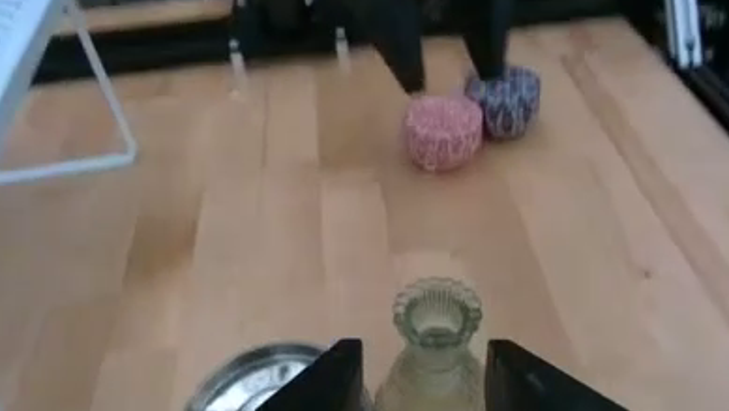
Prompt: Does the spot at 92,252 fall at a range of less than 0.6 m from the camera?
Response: yes

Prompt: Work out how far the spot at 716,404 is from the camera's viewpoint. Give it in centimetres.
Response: 31.9 cm

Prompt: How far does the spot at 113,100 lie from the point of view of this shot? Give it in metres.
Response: 0.496 m

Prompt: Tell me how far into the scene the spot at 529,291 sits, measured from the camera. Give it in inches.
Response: 15.3 in

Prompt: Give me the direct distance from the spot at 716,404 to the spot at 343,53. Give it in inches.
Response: 18.5 in

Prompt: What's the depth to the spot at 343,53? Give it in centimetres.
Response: 64.5 cm

